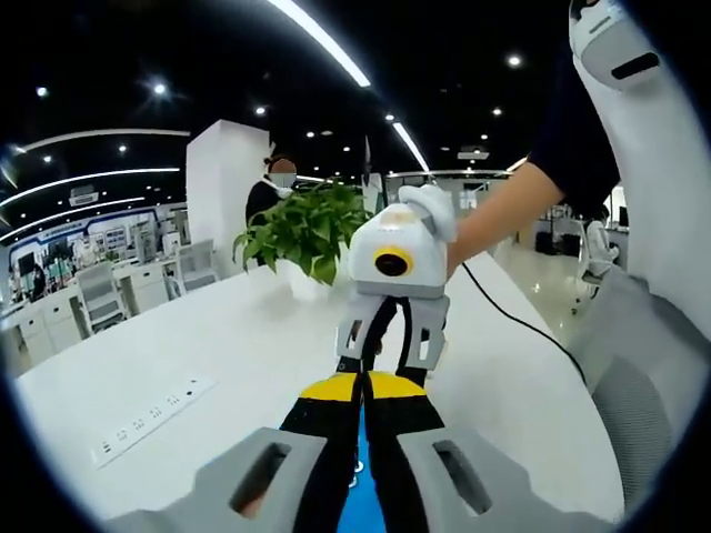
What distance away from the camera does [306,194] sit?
2.127 ft

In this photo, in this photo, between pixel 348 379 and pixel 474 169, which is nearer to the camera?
pixel 348 379

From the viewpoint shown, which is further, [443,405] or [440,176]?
[440,176]

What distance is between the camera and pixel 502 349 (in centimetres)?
33.9

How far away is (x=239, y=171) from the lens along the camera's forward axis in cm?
287.7

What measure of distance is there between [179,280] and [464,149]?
6.172 meters

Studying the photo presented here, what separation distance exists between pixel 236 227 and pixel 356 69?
2502 mm

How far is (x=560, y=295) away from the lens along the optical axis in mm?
2298

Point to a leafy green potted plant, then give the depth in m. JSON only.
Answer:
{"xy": [301, 229], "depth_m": 0.561}

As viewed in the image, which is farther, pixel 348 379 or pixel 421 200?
pixel 421 200

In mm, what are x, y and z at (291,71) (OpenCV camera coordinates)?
(-871, -2491, 2113)

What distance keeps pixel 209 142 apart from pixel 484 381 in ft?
12.558

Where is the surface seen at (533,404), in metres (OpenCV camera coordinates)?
(0.227, 0.180, 0.202)

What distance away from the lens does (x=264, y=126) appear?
3199mm

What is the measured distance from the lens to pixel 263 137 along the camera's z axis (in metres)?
3.218

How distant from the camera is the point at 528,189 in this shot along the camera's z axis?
0.709ft

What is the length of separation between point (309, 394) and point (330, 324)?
0.434m

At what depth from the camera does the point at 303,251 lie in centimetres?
56.4
